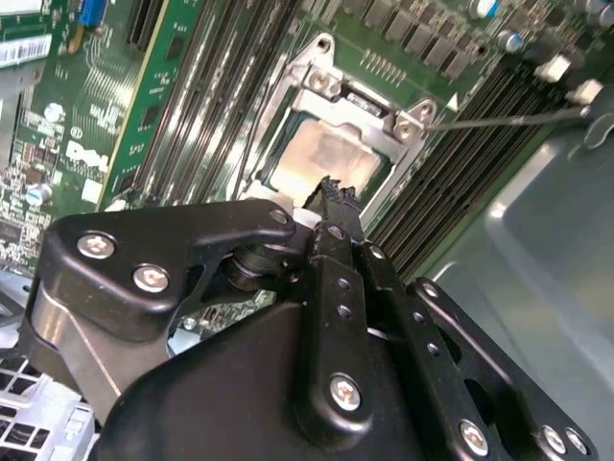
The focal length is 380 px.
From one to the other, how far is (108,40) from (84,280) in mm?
134

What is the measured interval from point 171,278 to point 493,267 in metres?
0.167

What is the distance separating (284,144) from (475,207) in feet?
0.360

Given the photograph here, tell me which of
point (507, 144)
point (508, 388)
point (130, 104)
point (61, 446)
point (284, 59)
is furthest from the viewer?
point (61, 446)

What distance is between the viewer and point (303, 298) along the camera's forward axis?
92 millimetres

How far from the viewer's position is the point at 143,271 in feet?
0.229

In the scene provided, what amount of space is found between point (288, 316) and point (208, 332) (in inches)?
7.22

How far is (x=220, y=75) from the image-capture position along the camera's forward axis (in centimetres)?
16.3

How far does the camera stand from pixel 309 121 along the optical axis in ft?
0.560

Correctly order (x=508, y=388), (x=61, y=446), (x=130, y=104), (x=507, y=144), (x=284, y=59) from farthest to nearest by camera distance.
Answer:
(x=61, y=446) > (x=507, y=144) > (x=284, y=59) > (x=130, y=104) > (x=508, y=388)

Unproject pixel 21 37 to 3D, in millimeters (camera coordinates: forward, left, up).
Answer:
(115, 86, 58)

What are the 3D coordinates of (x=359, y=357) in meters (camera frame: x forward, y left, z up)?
(0.071, -0.010, -0.024)

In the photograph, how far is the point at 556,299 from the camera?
15.4 cm

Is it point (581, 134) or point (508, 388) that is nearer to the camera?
point (508, 388)

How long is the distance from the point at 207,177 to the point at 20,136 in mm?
88

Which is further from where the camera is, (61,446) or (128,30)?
(61,446)

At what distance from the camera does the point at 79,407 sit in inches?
9.39

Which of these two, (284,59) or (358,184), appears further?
(358,184)

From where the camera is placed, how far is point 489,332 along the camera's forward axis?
17.5cm

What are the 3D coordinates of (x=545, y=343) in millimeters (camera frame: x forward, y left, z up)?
(150, -96, -46)

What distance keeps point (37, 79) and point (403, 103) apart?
149mm

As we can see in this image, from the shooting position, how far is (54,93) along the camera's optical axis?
16.6 centimetres

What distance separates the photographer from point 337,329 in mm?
76
